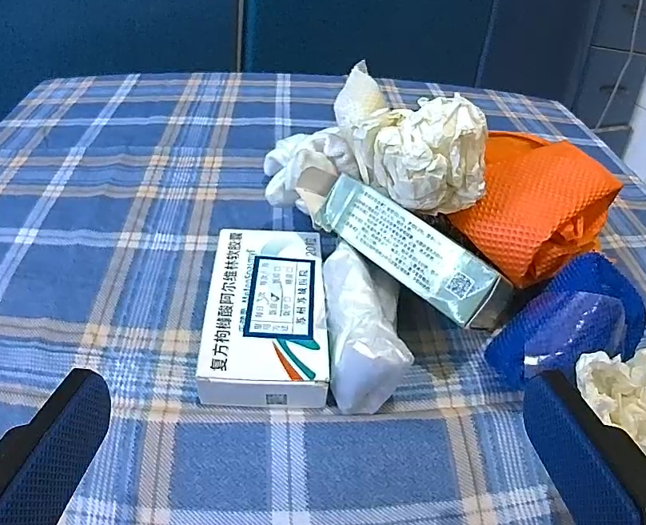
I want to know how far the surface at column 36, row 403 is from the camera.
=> roughly 17.1 cm
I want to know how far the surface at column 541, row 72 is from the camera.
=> roughly 92.9 cm
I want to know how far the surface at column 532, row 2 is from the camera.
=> roughly 79.5 cm
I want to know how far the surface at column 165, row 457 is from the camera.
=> roughly 16.4 cm
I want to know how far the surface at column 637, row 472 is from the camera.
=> roughly 6.9 cm
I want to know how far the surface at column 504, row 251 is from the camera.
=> roughly 20.7 cm
